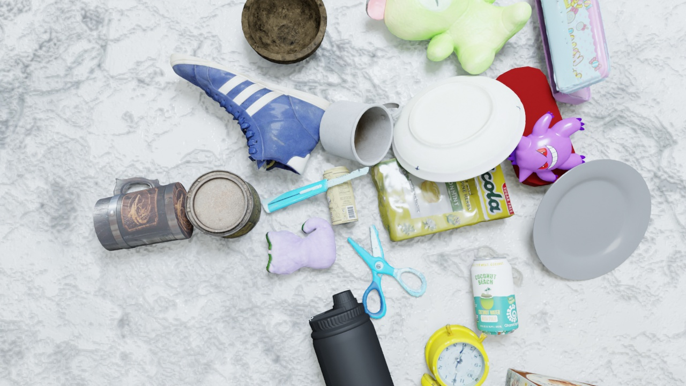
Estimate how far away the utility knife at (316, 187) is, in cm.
68.9
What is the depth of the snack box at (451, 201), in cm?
70.2
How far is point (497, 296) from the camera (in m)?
0.655
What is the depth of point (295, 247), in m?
0.679
